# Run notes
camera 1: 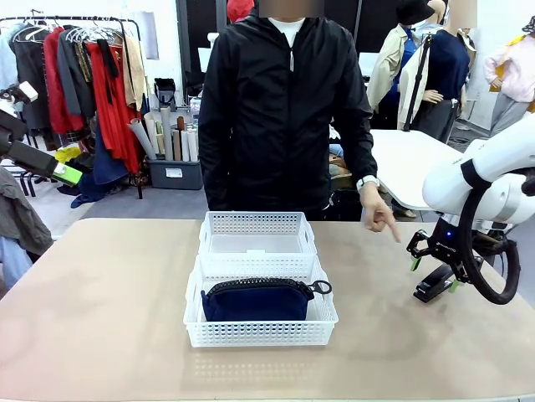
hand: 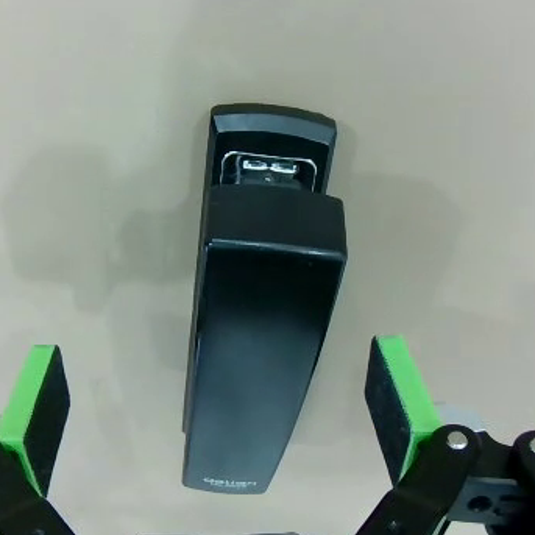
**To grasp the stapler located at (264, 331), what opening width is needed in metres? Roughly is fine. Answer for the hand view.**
0.03 meters

